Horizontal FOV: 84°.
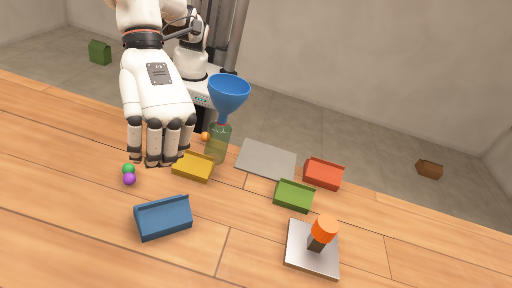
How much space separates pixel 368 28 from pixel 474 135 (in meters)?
1.794

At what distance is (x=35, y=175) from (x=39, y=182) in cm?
2.8

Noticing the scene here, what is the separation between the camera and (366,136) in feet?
10.267

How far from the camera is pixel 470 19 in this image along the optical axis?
2.635 m

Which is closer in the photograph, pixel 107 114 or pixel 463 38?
pixel 107 114

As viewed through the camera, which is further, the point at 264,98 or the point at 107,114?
the point at 264,98

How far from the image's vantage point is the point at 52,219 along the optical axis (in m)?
0.643

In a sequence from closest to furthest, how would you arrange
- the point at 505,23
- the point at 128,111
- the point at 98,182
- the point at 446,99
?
the point at 128,111, the point at 98,182, the point at 505,23, the point at 446,99

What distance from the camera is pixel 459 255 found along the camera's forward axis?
34.18 inches

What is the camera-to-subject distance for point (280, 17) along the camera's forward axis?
9.635 ft

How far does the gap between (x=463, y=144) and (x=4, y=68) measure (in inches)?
187.39

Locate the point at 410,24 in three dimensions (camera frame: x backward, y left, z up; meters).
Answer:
(-2.751, -1.492, 1.154)

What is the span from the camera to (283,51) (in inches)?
123.30

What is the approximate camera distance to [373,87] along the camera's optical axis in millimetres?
3172

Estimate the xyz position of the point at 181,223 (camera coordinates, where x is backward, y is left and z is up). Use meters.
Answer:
(-0.680, 0.178, -0.190)

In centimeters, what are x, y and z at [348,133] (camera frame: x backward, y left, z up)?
(-308.2, -100.1, 11.4)

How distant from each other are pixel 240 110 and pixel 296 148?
70.7 cm

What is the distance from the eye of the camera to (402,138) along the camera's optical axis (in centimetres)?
330.2

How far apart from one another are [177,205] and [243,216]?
189mm

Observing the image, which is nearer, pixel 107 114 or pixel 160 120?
pixel 160 120

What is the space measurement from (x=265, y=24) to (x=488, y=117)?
263.6 centimetres

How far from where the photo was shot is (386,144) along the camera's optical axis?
10.181ft

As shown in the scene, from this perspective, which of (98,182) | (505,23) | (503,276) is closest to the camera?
(98,182)
